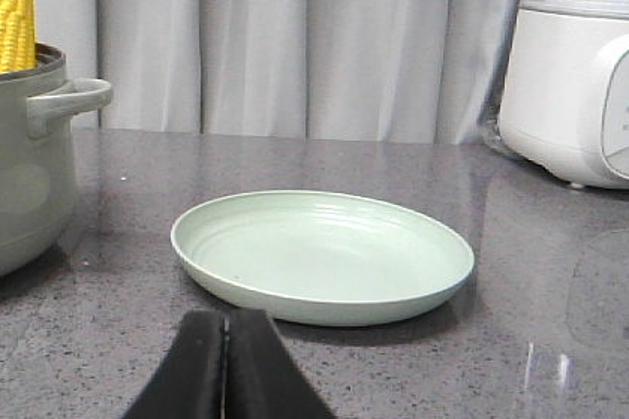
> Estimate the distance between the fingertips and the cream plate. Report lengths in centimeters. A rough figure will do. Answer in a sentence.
The gap is 41 cm.
